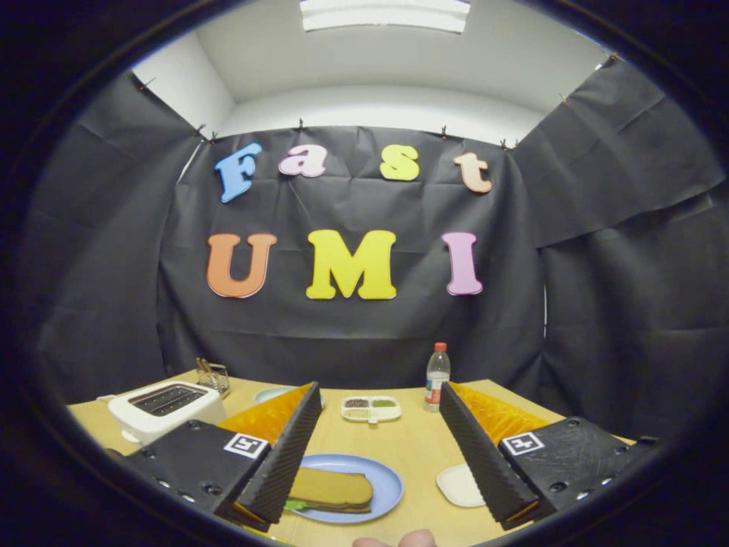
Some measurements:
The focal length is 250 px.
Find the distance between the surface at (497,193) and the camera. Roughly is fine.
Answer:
The depth is 102 cm.
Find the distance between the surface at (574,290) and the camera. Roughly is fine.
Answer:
The depth is 73 cm.
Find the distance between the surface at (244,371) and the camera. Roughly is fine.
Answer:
The depth is 85 cm.
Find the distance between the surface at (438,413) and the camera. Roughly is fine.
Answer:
The depth is 54 cm.
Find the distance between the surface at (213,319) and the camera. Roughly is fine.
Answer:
The depth is 88 cm.
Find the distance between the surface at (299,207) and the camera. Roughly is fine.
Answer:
The depth is 102 cm.
